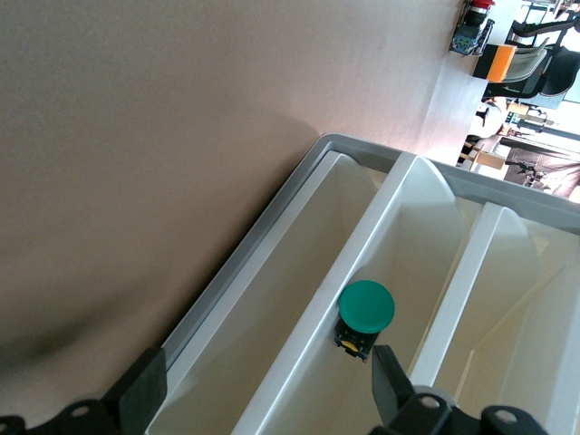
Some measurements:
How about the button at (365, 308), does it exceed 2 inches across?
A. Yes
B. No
B. No
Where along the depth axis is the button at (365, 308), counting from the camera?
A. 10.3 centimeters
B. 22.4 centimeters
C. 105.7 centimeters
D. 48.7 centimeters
B. 22.4 centimeters
